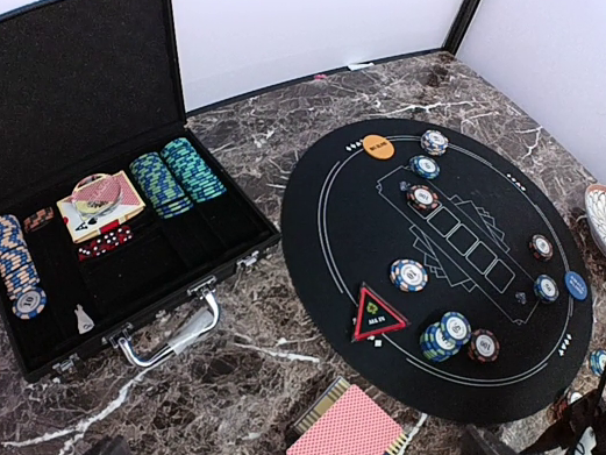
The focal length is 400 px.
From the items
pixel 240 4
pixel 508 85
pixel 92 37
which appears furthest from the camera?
pixel 508 85

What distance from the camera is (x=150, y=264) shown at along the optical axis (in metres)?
0.39

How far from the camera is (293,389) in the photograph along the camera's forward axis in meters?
0.36

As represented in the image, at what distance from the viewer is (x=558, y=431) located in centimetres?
27.3

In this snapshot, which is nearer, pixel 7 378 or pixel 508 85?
pixel 7 378

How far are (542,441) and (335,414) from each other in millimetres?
201

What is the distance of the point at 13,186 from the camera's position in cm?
37.1

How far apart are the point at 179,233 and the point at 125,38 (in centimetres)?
22.9

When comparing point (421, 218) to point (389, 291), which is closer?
point (389, 291)

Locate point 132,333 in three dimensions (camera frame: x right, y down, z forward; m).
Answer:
(-0.166, 0.102, 0.353)

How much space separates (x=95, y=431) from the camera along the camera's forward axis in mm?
294

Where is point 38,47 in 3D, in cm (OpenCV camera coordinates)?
(-26.5, -18.8, 31.6)

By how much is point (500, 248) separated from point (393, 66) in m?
0.44

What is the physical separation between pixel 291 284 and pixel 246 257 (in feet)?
0.20

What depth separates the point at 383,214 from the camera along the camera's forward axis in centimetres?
50.5

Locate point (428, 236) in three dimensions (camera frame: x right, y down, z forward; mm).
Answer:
(162, 11, 498)

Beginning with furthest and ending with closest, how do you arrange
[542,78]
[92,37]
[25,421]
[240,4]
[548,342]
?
[542,78] > [240,4] > [548,342] > [92,37] > [25,421]

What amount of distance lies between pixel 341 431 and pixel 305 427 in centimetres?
3.3

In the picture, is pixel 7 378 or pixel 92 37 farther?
pixel 92 37

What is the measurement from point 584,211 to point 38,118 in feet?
2.81

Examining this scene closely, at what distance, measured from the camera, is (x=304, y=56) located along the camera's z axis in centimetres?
66.0

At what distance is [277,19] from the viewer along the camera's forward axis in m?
0.56

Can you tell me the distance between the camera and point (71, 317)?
1.118ft
